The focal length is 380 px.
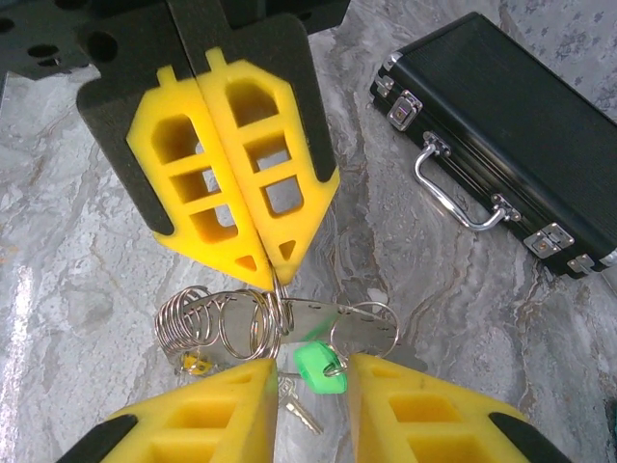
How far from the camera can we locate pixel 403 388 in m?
0.07

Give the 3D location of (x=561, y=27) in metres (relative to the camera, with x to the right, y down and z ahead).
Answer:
(0.405, -0.329, 0.599)

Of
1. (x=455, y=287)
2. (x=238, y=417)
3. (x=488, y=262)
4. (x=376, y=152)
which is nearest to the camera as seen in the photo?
(x=238, y=417)

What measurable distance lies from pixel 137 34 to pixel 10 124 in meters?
0.31

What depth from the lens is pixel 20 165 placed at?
28.9 centimetres

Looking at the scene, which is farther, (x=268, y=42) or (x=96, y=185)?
(x=96, y=185)

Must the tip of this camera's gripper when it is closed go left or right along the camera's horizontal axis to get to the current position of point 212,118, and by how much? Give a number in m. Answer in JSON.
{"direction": "left", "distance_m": 0.024}

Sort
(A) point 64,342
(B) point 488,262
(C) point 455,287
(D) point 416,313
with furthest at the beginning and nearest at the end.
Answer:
(B) point 488,262
(C) point 455,287
(D) point 416,313
(A) point 64,342

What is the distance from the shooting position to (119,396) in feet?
0.78

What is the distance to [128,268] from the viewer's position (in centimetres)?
27.5

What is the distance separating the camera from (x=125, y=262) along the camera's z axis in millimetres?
277

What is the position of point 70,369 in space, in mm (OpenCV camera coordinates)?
(-151, 87, 236)

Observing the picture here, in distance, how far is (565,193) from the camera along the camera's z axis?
1.165 ft

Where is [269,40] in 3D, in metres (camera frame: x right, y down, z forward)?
(-0.009, -0.042, 0.082)

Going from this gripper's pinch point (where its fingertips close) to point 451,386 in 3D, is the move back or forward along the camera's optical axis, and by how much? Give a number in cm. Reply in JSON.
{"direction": "back", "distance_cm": 2.0}

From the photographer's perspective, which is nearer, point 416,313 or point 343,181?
point 416,313

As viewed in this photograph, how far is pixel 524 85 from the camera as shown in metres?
0.42

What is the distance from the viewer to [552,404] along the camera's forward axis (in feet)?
1.05

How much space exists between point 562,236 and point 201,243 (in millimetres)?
367

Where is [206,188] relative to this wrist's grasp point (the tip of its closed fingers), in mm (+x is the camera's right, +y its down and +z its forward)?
(-30, -48, 14)

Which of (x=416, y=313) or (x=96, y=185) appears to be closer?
(x=96, y=185)

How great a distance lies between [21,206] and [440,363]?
34.5 cm

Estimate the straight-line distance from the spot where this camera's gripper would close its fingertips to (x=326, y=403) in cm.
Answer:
19.7

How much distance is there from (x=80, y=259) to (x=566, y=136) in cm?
47.6

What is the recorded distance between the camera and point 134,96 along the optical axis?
3.27 inches

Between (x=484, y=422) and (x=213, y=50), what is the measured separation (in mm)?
88

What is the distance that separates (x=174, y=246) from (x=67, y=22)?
0.184 feet
